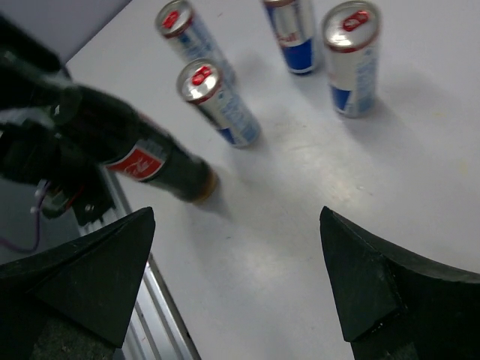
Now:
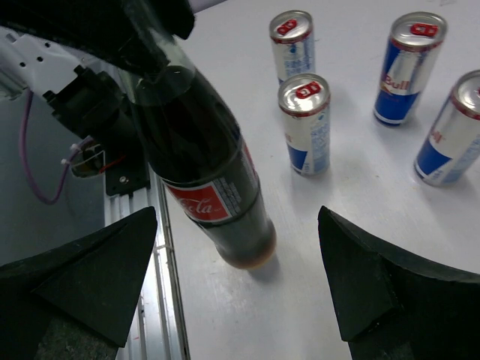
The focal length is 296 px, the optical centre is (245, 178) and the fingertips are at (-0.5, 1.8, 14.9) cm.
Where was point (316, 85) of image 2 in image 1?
[207, 68]
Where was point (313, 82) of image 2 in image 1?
[203, 66]
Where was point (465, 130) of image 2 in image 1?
[346, 63]
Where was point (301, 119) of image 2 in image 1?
[204, 104]
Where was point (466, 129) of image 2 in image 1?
[346, 62]
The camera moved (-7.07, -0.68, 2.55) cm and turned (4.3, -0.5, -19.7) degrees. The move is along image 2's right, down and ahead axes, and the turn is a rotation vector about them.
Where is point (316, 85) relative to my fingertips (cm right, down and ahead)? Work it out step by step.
In image 1: (207, 68)
Lens distortion: small
Without the rotation = (207, 68) rotated by (-4.3, 0.5, 19.7) degrees = (245, 87)
Disparity in x = 245 - 316 = -71 px
Pixels from centre = 245 - 245 = 0 px
Depth = (focal length * move right - pixels from centre * move ahead) / disparity = (296 * (-7.07) - 0 * 2.55) / (-71) = (-2092.72 - 0) / (-71) = -2092.72 / (-71) = 29.5 cm
Right of the camera = (x - centre x) * depth / focal length = (316 - 245) * 29.5 / 296 = 7.1 cm
Down from the camera = (y - centre y) * depth / focal length = (85 - 178) * 29.5 / 296 = -9.3 cm
From the fingertips = (right, down, depth) - fingertips = (7.1, -9.3, 29.5) - (-0.5, 1.8, 14.9) = (7.6, -11.1, 14.6) cm
Would closing now pinch that exact spot? no
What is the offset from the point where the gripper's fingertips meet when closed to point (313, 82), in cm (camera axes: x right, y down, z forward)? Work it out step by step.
In image 1: (203, 66)
Lens distortion: small
Without the rotation = (203, 66) rotated by (-4.3, 0.5, 19.7) degrees = (242, 84)
Disparity in x = 242 - 313 = -71 px
Pixels from centre = 242 - 245 = -3 px
Depth = (focal length * move right - pixels from centre * move ahead) / disparity = (296 * (-7.07) - (-3) * 2.55) / (-71) = (-2092.72 - (-7.65)) / (-71) = -2085.07 / (-71) = 29.4 cm
Right of the camera = (x - centre x) * depth / focal length = (313 - 245) * 29.4 / 296 = 6.8 cm
Down from the camera = (y - centre y) * depth / focal length = (82 - 178) * 29.4 / 296 = -9.5 cm
From the fingertips = (right, down, depth) - fingertips = (6.8, -9.5, 29.4) - (-0.5, 1.8, 14.9) = (7.3, -11.3, 14.5) cm
Would closing now pinch that exact spot? no
